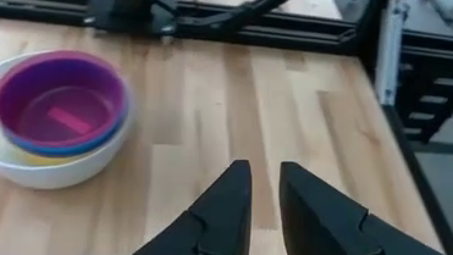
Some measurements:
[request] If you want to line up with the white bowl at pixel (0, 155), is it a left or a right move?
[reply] Left
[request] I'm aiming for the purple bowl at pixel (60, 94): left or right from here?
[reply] Left
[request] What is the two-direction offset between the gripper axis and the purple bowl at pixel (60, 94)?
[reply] Left: 19.7 cm and down: 6.6 cm
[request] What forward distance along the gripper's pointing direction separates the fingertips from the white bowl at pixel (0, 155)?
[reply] 22.2 cm
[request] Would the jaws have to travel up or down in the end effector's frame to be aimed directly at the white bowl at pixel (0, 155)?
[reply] Down
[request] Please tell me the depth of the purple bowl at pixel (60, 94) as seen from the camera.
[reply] 42.6 cm
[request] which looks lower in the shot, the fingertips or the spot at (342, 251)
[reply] The spot at (342, 251)
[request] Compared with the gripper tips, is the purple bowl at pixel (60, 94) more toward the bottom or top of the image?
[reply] Top
